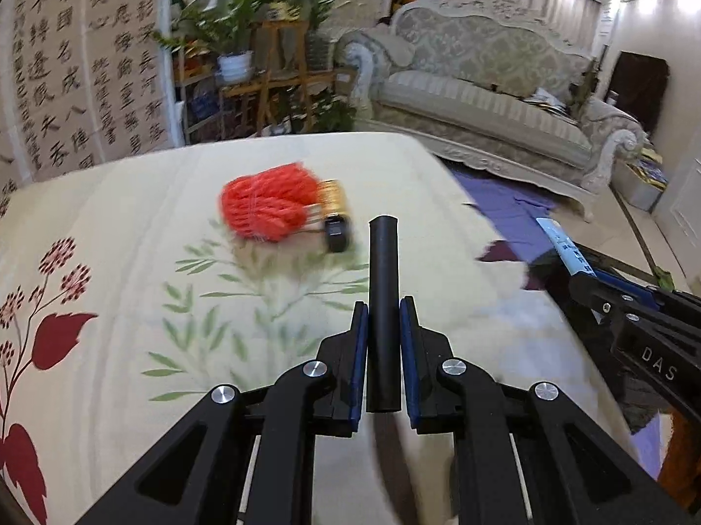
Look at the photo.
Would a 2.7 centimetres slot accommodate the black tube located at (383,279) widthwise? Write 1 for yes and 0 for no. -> 1
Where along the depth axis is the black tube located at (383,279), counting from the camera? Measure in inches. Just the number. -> 5.0
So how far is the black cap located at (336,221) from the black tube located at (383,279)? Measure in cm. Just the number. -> 11.3
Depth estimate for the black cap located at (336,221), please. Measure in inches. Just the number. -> 9.0
